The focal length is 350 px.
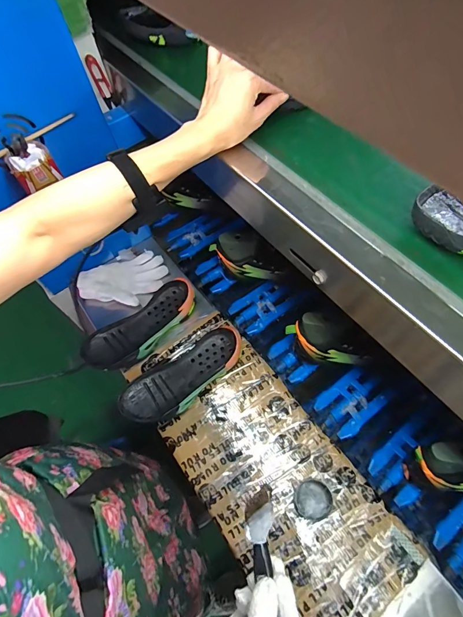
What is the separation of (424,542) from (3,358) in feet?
4.600

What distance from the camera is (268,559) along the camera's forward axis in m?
0.355

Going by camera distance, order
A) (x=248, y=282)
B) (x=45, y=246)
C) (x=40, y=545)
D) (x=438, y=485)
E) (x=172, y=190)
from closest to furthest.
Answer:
(x=40, y=545) < (x=45, y=246) < (x=438, y=485) < (x=172, y=190) < (x=248, y=282)

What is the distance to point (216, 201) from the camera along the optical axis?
0.889 meters

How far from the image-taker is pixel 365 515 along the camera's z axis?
0.569 metres

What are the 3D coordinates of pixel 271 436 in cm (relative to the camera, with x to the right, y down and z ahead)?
(7.3, 23.2, 63.5)

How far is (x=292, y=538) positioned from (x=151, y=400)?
33.3cm

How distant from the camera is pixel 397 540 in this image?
550mm

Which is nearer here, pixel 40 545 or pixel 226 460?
pixel 40 545

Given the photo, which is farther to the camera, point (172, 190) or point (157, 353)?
point (172, 190)

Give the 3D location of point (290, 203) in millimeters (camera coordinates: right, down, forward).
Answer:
(68, -121, 401)

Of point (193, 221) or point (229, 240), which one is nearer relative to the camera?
point (229, 240)

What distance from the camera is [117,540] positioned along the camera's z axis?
0.373 m

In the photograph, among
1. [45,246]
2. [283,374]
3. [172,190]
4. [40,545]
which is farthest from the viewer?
[172,190]

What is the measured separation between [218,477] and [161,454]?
28.26 inches

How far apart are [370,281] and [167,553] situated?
56.9 centimetres

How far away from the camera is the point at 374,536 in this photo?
21.83 inches

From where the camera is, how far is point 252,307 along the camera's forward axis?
801mm

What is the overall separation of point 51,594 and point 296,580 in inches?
17.07

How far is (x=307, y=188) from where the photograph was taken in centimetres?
41.6

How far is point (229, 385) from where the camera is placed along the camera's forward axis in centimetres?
68.4

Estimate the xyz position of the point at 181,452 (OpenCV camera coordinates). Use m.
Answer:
(-0.090, 0.261, 0.631)

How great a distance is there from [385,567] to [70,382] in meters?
1.199
